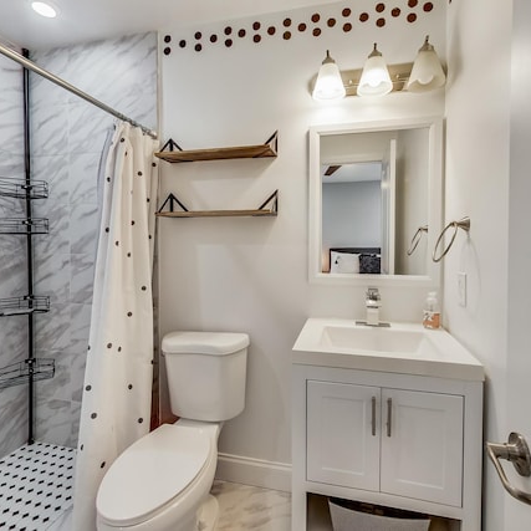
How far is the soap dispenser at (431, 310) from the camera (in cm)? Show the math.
Opposite edges: (431, 291), (431, 329)
Physical span ≈ 17.4 cm
Span in the image = 329 - 291 = 38 px
Focal length ≈ 330 px
Distance = focal length · physical span / span in the image = 330 · 17.4 / 38 = 151.1 cm
